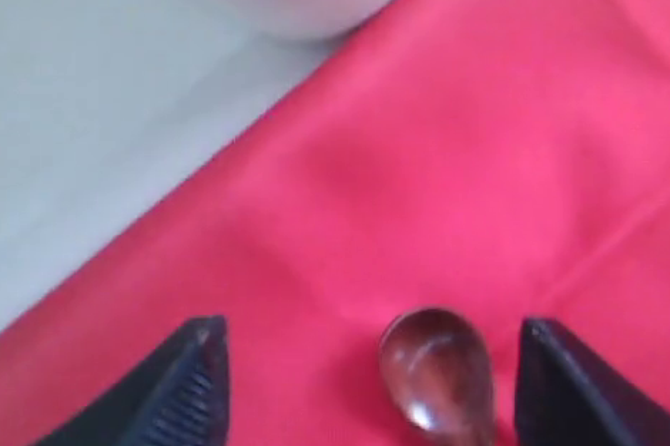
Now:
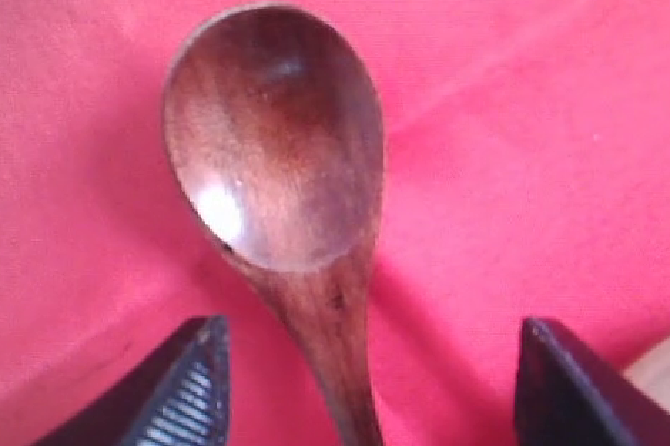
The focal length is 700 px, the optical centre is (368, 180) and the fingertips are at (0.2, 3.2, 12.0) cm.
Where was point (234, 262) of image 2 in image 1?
[422, 434]
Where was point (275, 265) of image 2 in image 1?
[444, 431]
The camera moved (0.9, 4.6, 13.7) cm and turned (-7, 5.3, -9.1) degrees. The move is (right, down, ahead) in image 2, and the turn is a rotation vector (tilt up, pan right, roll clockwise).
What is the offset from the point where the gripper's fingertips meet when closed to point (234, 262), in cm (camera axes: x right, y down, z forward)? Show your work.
Same point in image 1: (422, 434)
Lens distortion: small
Corrected for the turn = (422, 434) rotated by (7, -5.3, 9.1) degrees = (324, 341)
Parallax in x = 324 − 234 = 90 px
Pixels from centre = 324 − 368 = -44 px
Depth = (focal length × move right − pixels from centre × move ahead) ÷ parallax = (700 × 0.9 − (-44) × 13.7) ÷ 90 = (630 − (-602.8)) ÷ 90 = 1232.8 ÷ 90 = 13.7 cm
Right of the camera = (x − centre x) × depth ÷ focal length = (234 − 368) × 13.7 ÷ 700 = -2.6 cm
Down from the camera = (y − centre y) × depth ÷ focal length = (262 − 180) × 13.7 ÷ 700 = 1.6 cm
Offset = (right, down, depth) − fingertips = (-2.6, 1.6, 13.7) − (0.2, 3.2, 12.0) = (-2.8, -1.6, 1.7) cm
Would closing now pinch that exact spot? no
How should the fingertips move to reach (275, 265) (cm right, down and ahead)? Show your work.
Same point in image 1: (444, 431)
Lens distortion: small
Corrected for the turn = (444, 431) rotated by (7, -5.3, 9.1) degrees = (345, 341)
Parallax in y = 341 − 265 = 76 px
Pixels from centre = 341 − 180 = 161 px
Depth = (focal length × move down − pixels from centre × move ahead) ÷ parallax = (700 × 4.6 − 161 × 13.7) ÷ 76 = (3220 − 2205.7) ÷ 76 = 1014.3 ÷ 76 = 13.3 cm
Right of the camera = (x − centre x) × depth ÷ focal length = (275 − 368) × 13.3 ÷ 700 = -1.8 cm
Down from the camera = (y − centre y) × depth ÷ focal length = (265 − 180) × 13.3 ÷ 700 = 1.6 cm
Offset = (right, down, depth) − fingertips = (-1.8, 1.6, 13.3) − (0.2, 3.2, 12.0) = (-2.0, -1.6, 1.3) cm
Would closing now pinch that exact spot? no
